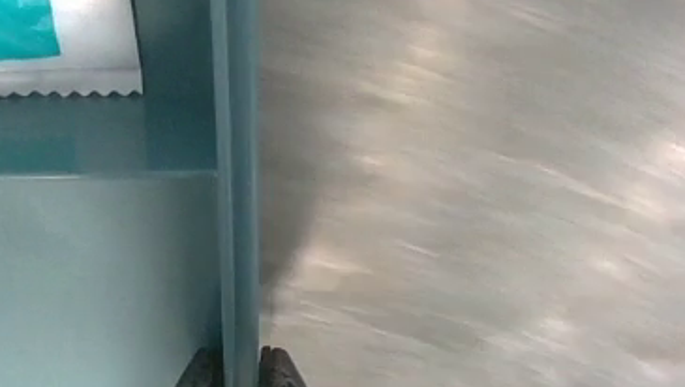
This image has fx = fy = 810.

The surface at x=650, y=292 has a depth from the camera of 6.4 inches.
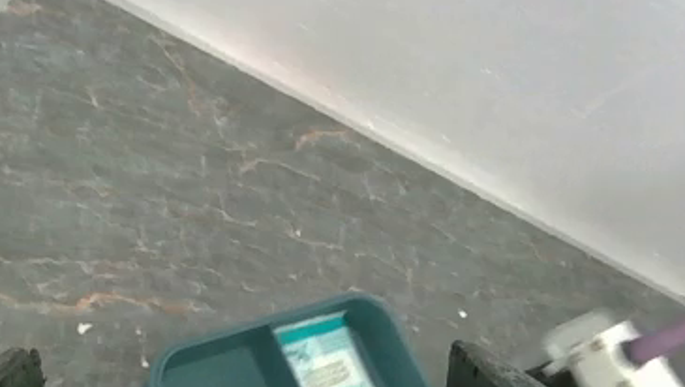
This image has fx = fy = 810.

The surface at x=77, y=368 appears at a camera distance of 20.1 inches.
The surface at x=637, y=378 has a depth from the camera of 11.0 inches.
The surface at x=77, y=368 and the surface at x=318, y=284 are 8.3 inches apart.
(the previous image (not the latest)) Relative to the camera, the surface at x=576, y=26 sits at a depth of 5.3 inches.
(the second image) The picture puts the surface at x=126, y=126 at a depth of 25.8 inches.
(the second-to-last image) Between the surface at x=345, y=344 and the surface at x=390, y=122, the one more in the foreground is the surface at x=390, y=122.
